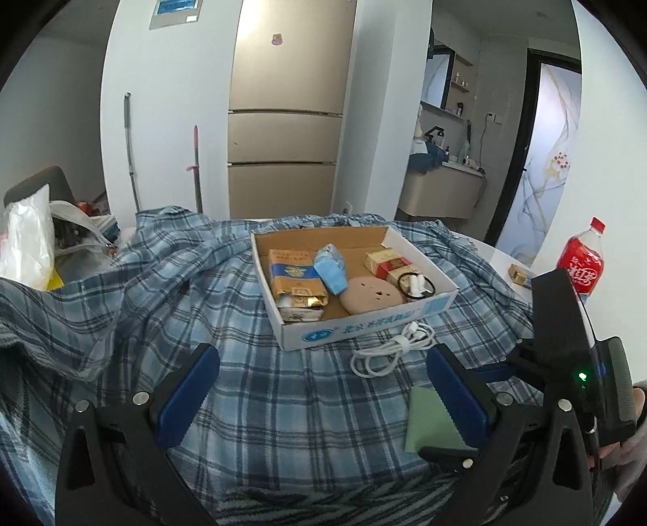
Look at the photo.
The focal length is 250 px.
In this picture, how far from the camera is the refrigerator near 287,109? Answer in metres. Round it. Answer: 0.92
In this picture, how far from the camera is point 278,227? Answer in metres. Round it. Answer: 0.44
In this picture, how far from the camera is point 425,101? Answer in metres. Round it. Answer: 1.59
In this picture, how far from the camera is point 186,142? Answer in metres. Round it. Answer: 1.22
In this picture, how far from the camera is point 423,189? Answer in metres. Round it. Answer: 1.47
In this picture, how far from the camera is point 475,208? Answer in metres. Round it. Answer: 1.90
